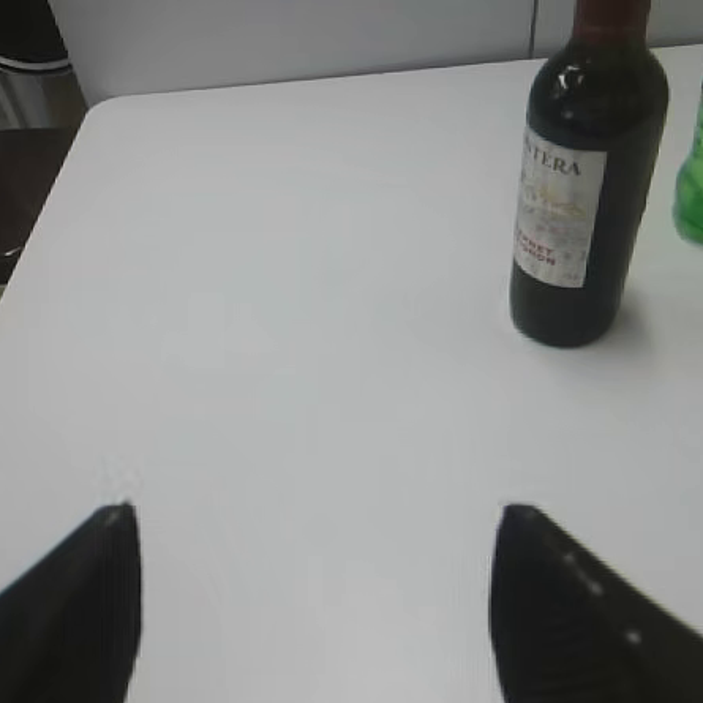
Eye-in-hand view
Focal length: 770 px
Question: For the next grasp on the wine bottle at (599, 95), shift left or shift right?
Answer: right

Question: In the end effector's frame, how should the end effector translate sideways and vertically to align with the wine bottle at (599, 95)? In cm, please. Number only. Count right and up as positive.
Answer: [13.0, 5.9]

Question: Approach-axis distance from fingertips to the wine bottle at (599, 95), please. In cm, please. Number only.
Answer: 26.8

